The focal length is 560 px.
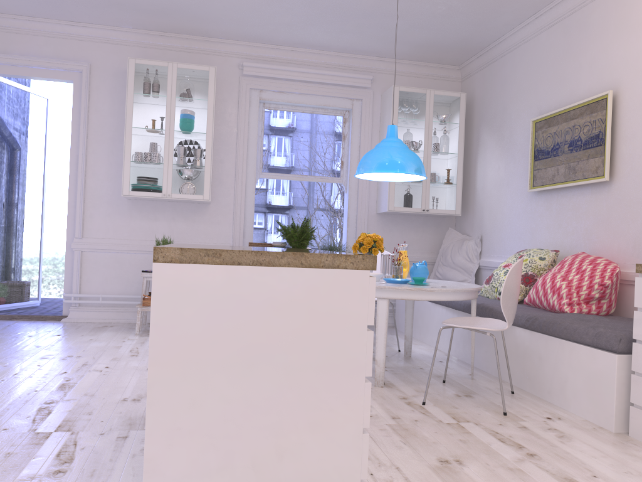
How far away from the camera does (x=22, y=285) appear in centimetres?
613

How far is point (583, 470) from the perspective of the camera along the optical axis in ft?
7.41

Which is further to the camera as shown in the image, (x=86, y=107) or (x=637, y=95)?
(x=86, y=107)

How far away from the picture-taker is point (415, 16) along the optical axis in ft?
16.2

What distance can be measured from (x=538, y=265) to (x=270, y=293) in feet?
10.5

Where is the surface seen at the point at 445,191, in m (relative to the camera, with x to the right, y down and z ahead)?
(1.32, -0.52, 5.88)

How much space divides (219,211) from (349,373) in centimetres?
433

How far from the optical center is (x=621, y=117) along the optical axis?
12.6 feet

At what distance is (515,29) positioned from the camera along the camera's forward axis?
5.11 metres

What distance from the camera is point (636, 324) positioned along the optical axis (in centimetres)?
270

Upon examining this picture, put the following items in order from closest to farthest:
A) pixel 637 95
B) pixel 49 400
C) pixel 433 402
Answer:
pixel 49 400, pixel 433 402, pixel 637 95

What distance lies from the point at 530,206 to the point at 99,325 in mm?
4124

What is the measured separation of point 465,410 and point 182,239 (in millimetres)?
3604

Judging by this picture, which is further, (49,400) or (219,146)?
(219,146)

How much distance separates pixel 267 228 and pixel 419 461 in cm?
717

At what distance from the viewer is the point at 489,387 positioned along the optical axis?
11.7ft

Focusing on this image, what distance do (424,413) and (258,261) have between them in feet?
5.67

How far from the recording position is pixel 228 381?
1.60 metres

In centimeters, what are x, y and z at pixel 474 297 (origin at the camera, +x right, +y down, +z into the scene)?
(102, 37, 367)

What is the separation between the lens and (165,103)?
17.4 ft

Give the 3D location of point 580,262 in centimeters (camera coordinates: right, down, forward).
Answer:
(176, 14, 376)

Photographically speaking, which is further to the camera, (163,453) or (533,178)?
(533,178)

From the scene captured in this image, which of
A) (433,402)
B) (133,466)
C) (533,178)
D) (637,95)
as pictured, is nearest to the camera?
(133,466)
